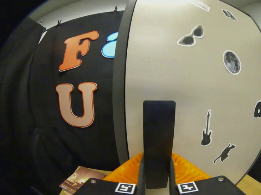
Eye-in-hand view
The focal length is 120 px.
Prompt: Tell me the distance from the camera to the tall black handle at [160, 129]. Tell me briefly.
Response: 106 mm, roughly.

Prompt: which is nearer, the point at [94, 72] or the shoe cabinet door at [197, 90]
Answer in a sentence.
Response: The shoe cabinet door at [197, 90] is nearer.

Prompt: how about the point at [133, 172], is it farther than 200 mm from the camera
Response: Nope

